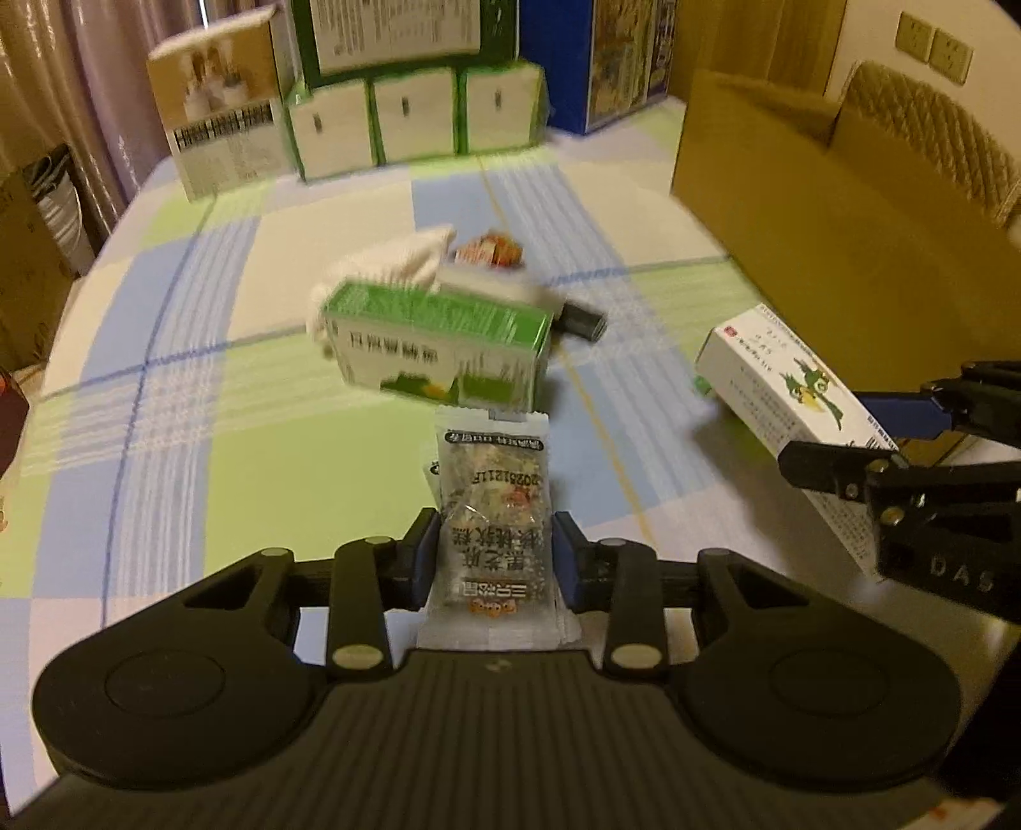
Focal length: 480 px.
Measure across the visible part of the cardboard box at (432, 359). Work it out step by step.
Physical size ~ 5.7 cm
Opposite edges: (427, 399), (441, 293)
Size in the image = sqrt((441 - 427)**2 + (399 - 293)**2) = 107 px
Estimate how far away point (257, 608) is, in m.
0.069
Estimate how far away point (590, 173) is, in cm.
42.1
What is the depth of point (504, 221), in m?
0.368
